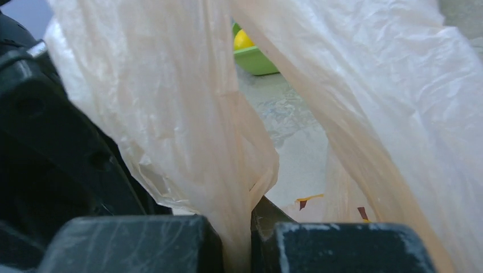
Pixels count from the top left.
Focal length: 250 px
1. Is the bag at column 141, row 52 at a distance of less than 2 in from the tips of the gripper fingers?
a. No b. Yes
a.
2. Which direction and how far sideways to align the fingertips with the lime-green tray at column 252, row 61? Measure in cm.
1.5 cm to the right
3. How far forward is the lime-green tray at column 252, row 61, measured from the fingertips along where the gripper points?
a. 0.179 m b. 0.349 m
b.
